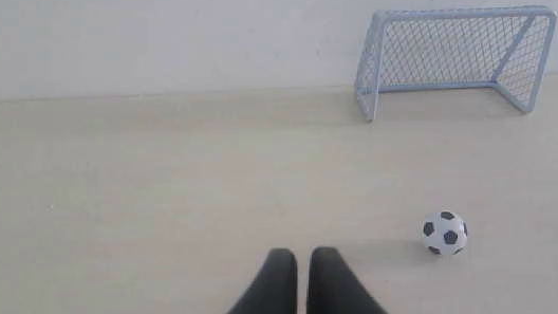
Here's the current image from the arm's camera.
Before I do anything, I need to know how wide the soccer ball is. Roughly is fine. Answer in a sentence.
Measured across, the soccer ball comes to 33 millimeters.
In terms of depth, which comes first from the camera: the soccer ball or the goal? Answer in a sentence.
From the camera's viewpoint, the closer of the soccer ball and the goal is the soccer ball.
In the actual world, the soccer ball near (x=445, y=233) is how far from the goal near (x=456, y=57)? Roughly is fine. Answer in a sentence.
The segment joining the soccer ball and the goal has a length of 373 millimeters.
